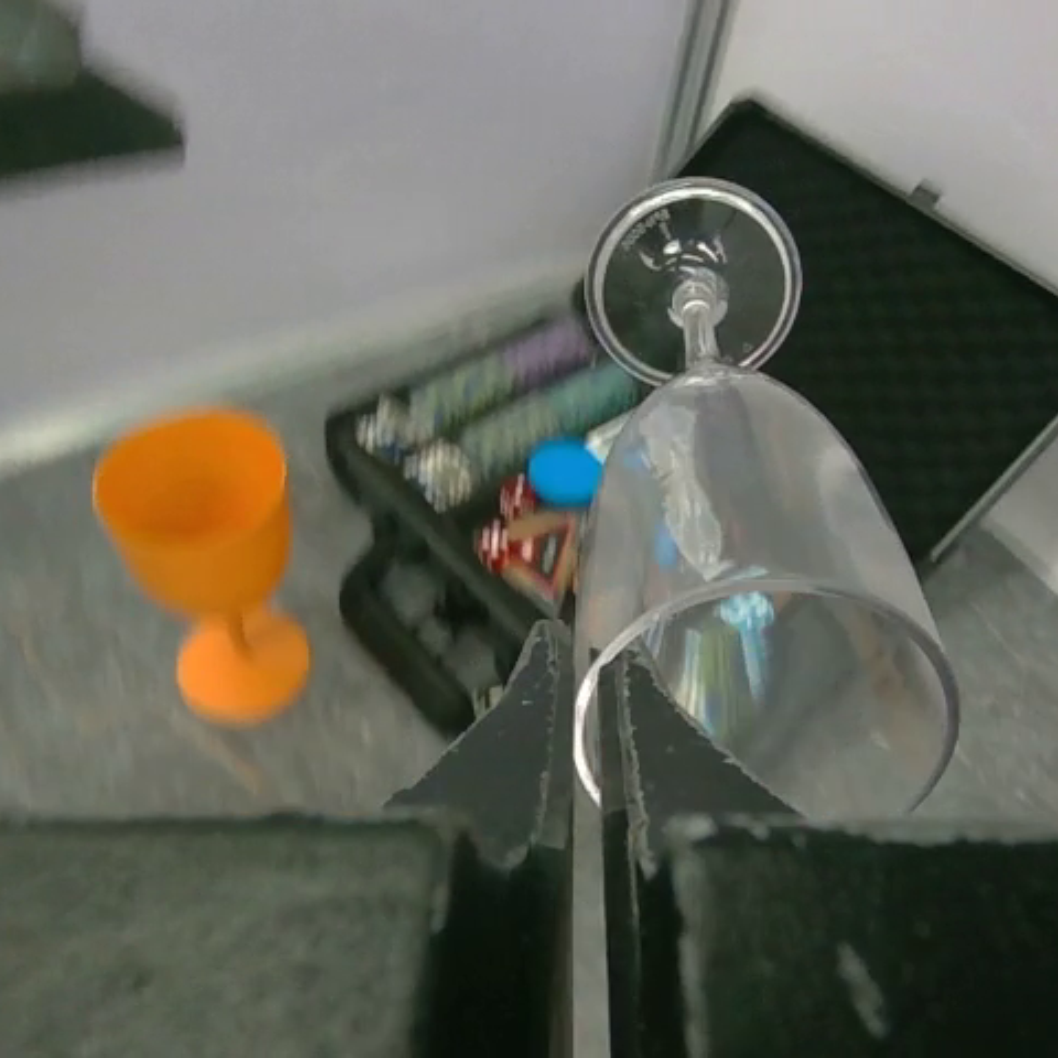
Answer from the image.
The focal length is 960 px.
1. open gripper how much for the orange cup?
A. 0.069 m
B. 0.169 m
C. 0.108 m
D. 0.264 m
A.
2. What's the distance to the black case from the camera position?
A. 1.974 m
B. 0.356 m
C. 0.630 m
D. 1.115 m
C.
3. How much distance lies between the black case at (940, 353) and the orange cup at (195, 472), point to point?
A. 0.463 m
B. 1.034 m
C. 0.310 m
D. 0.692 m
A.
